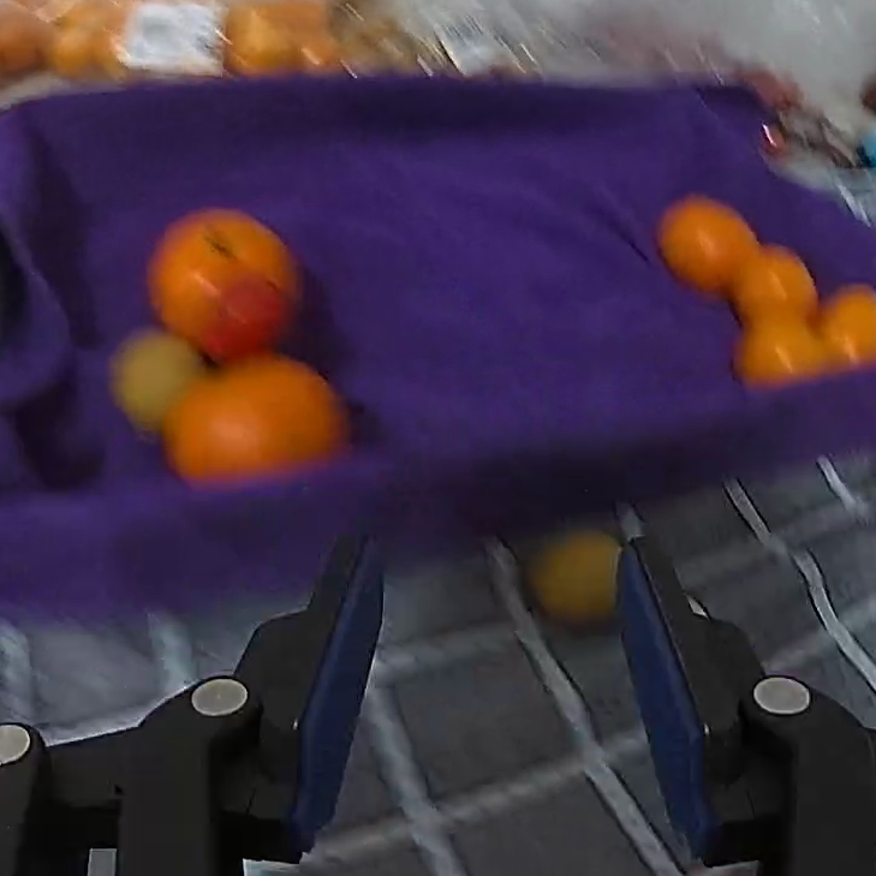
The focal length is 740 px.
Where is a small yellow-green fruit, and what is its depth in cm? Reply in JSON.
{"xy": [574, 576], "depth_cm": 16.9}
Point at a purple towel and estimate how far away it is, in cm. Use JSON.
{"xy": [416, 245], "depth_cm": 27.1}
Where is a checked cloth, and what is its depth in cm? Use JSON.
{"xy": [536, 834], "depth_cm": 13.5}
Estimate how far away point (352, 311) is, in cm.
23.6
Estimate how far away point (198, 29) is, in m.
0.325
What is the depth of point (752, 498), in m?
0.222
